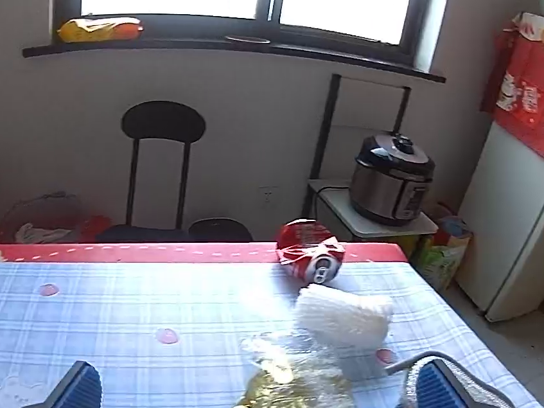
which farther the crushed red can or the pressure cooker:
The pressure cooker
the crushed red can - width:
0.10 m
